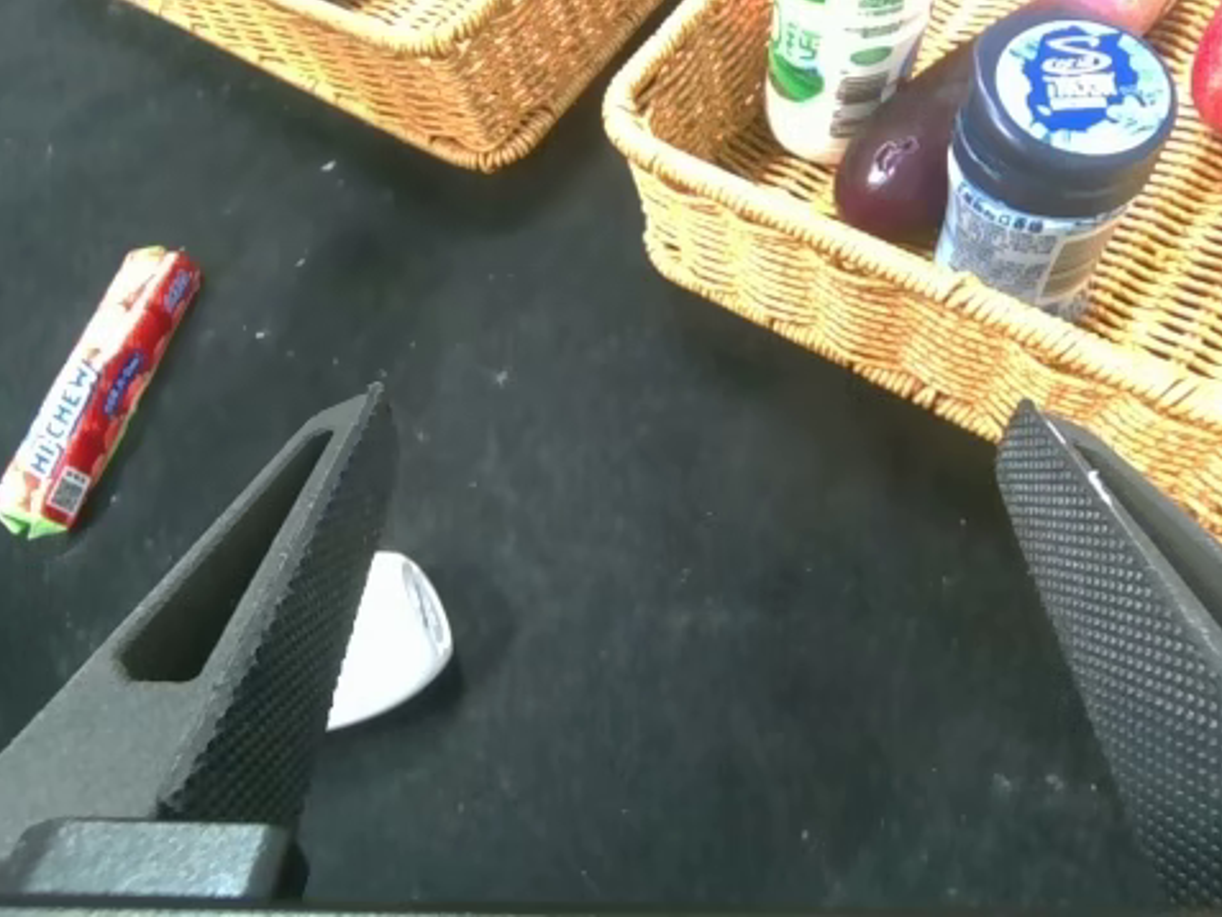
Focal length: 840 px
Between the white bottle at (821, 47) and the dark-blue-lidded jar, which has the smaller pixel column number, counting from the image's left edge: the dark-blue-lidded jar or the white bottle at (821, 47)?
The white bottle.

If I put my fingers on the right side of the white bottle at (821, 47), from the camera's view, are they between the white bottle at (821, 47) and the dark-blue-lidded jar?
Yes.

